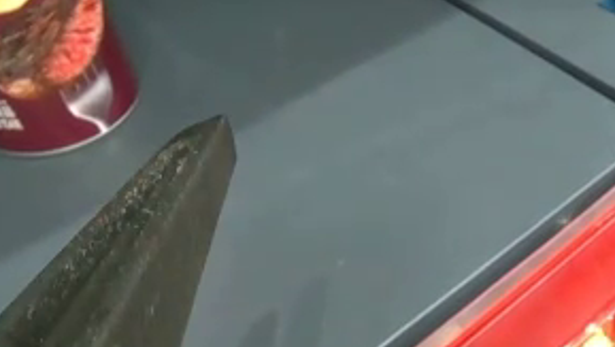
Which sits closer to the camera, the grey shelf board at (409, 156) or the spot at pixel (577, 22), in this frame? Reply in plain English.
The grey shelf board at (409, 156), it seems.
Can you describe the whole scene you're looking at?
A dark, tapered gripper finger reaches in from the lower left over a smooth grey surface. A dark red food container with a fork on its label is partly visible at the upper left, and part of a bright red object shows at the lower right. A shadow falls across the upper part of the surface.
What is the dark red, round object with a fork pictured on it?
It looks like a food can or tub with a printed label.
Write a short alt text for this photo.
Gripper finger above a grey surface
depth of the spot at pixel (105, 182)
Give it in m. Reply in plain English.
0.274 metres or so.
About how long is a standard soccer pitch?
About 105 metres
